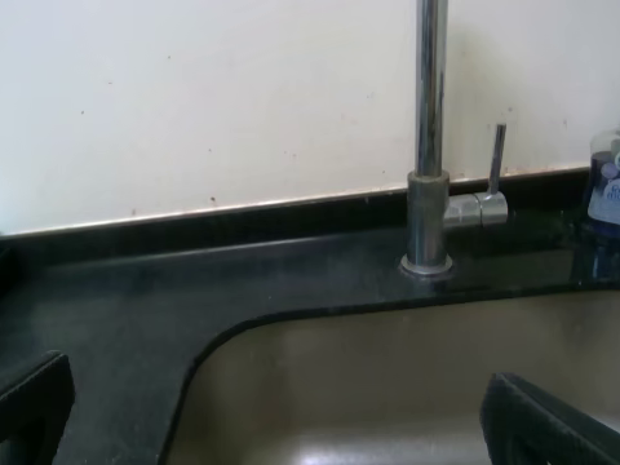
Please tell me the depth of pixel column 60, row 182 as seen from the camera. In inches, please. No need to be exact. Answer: Roughly 19 inches
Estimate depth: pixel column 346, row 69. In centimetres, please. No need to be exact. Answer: Roughly 45 centimetres
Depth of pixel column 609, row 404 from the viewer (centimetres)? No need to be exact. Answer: Roughly 29 centimetres
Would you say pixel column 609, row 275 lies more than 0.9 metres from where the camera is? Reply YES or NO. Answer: NO
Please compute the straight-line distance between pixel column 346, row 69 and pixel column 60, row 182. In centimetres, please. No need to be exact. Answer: Roughly 36 centimetres
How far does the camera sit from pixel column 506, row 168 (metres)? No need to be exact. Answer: Roughly 0.51 metres
